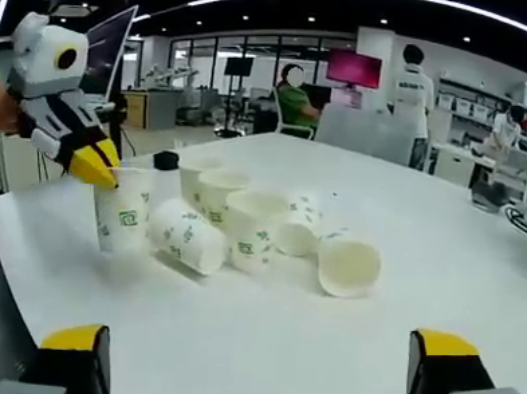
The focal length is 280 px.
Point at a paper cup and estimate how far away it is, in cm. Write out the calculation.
Position in the image: (180, 232)
Opposite edges: (155, 211), (219, 267)
Span in pixels = √((219 - 155)² + (267 - 211)²) = 85 px
True span ≈ 10.1 cm
Depth = focal length × true span / span in pixels = 280 × 10.1 / 85 = 33.3 cm
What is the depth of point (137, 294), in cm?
26.3
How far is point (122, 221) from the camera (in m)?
0.245
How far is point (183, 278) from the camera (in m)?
0.301
